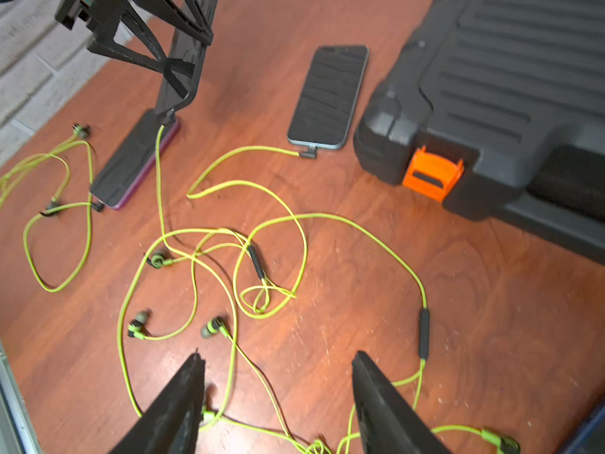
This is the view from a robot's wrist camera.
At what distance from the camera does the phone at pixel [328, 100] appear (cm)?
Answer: approx. 30.5 cm
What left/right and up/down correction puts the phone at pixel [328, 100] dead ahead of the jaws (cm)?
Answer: 5.6 cm right / 7.4 cm up
